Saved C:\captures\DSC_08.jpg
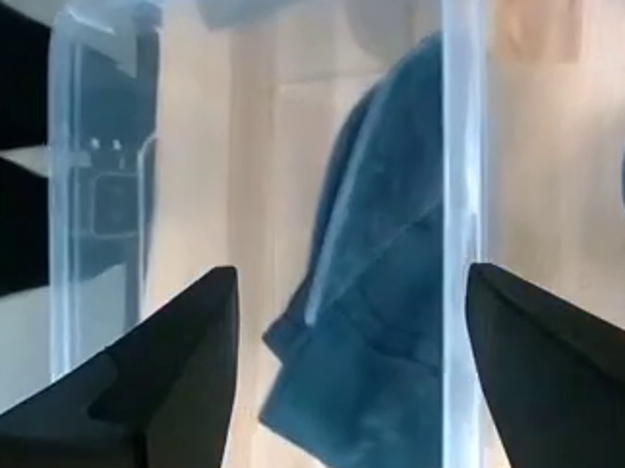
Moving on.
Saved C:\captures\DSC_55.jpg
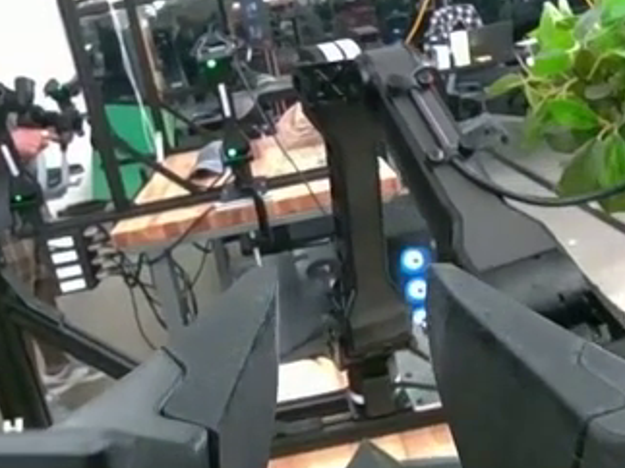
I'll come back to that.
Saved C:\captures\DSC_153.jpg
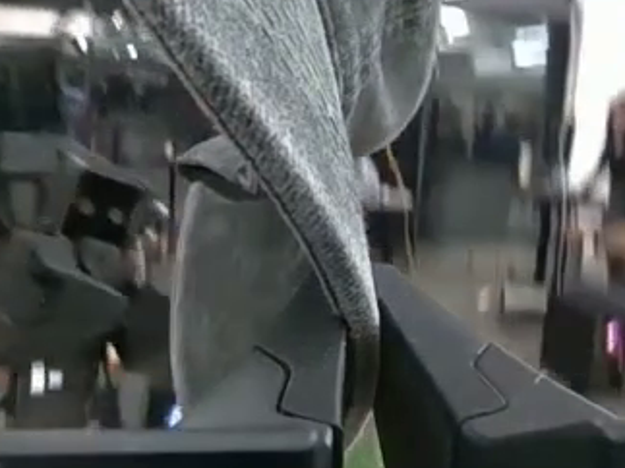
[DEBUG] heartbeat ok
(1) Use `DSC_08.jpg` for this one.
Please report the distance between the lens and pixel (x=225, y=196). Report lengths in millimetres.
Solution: 416 millimetres
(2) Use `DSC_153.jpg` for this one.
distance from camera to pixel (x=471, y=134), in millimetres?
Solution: 4308 millimetres
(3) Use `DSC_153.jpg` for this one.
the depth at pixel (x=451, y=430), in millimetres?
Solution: 63 millimetres
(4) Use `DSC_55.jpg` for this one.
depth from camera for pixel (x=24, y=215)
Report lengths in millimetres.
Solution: 1726 millimetres
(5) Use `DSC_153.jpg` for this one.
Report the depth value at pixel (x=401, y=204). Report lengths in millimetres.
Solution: 4603 millimetres
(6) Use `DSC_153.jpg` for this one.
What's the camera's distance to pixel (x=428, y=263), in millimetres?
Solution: 4557 millimetres
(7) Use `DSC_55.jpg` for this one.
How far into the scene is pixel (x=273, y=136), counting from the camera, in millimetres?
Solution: 2163 millimetres
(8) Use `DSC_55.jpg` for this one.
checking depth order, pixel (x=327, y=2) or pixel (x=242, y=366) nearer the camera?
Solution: Pixel (x=242, y=366)
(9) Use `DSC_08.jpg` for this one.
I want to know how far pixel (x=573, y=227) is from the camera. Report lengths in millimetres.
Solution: 314 millimetres
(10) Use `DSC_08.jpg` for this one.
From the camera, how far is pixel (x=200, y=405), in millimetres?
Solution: 81 millimetres
